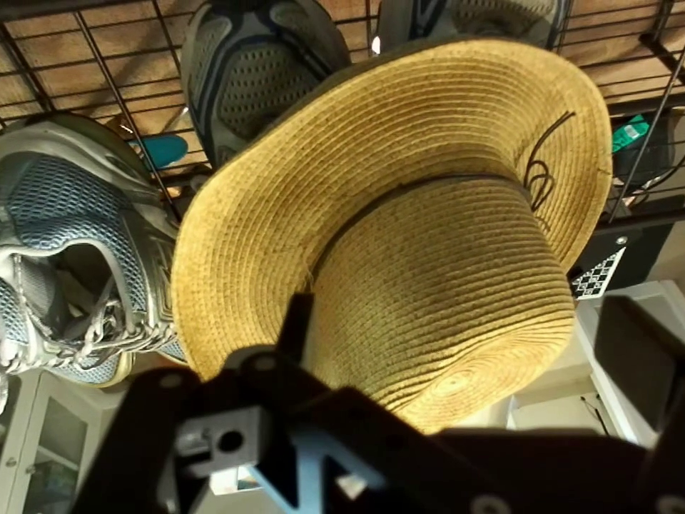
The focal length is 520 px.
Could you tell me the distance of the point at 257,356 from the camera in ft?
0.382

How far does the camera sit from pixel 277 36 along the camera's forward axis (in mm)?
261

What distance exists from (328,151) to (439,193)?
63 mm

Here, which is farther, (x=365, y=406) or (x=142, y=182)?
(x=142, y=182)

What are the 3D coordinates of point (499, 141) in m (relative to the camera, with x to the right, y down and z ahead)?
(0.088, -0.065, 0.292)

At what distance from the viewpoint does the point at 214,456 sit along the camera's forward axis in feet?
0.375

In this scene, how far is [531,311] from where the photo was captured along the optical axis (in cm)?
26.3

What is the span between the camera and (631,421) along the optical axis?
2529mm

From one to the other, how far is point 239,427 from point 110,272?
11.28 inches

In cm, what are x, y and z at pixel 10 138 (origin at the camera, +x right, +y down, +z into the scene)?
(-19.9, -7.1, 31.9)

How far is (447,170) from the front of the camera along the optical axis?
0.905 ft

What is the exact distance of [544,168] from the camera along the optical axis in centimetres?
32.5

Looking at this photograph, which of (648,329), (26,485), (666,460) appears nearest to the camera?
(666,460)

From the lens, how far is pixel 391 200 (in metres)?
0.279

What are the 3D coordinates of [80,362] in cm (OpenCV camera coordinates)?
(-16.9, 6.8, 34.3)

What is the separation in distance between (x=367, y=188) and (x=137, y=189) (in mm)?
164

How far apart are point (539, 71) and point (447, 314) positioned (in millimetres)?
131

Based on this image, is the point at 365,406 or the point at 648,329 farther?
the point at 648,329

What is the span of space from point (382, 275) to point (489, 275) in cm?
5.5

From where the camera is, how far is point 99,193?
325mm

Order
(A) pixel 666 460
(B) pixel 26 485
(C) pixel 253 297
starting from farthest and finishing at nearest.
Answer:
(B) pixel 26 485 > (C) pixel 253 297 > (A) pixel 666 460

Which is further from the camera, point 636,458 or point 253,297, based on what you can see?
point 253,297

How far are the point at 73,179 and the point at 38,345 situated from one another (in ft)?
0.388
